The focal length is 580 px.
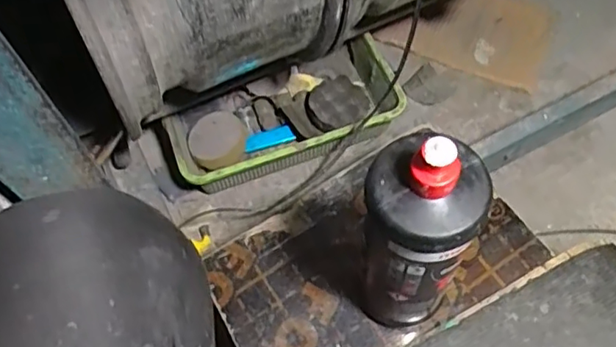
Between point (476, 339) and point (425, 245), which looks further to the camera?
point (476, 339)

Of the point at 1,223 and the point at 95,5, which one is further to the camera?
the point at 95,5

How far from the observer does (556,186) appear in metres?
0.818

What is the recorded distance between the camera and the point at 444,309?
0.563 metres

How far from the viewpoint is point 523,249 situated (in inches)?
23.38

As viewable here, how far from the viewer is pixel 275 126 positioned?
2.788ft

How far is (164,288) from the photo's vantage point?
28.3 centimetres

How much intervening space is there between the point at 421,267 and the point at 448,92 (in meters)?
0.537

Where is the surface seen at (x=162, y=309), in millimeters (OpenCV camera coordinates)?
(-70, 65, 281)

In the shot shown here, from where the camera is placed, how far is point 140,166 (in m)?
0.728

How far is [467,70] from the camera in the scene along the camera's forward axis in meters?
0.908

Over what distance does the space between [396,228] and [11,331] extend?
218 millimetres

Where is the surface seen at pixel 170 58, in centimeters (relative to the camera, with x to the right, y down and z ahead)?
(-12.3, -10.2, 52.0)

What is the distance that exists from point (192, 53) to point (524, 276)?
38.3cm

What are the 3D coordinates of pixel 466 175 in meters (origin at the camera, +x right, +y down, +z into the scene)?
(0.101, 0.001, 0.371)

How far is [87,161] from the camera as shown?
0.308m

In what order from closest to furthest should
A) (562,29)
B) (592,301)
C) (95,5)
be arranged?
1. (95,5)
2. (592,301)
3. (562,29)

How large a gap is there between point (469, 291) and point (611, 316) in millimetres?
129

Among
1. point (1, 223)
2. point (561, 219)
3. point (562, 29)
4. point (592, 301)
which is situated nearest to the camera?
point (1, 223)

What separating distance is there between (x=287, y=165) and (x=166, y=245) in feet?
1.781

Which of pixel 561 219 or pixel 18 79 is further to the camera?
pixel 561 219

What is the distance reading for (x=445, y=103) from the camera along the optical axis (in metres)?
0.884

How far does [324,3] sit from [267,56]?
0.096 metres
